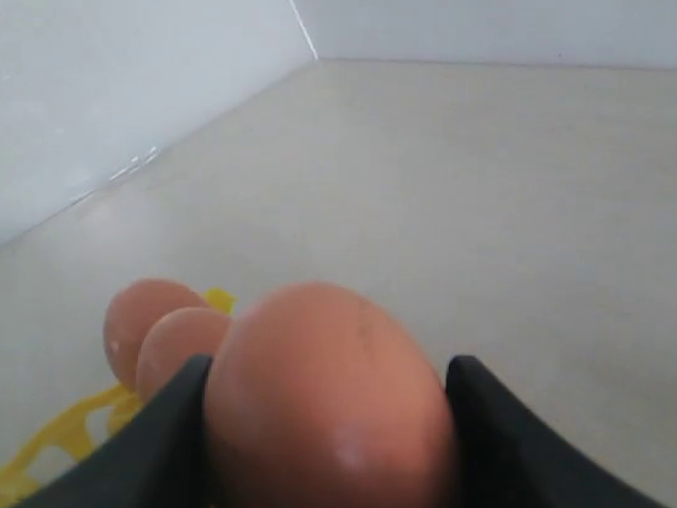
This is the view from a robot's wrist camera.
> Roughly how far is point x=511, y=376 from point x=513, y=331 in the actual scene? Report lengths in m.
0.024 m.
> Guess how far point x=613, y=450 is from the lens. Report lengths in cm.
18.2 cm.
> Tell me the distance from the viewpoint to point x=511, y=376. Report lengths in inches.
8.7 in.
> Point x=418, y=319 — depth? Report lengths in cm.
26.7 cm.
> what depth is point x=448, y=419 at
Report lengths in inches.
3.9 in.
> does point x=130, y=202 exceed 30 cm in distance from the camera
Yes.
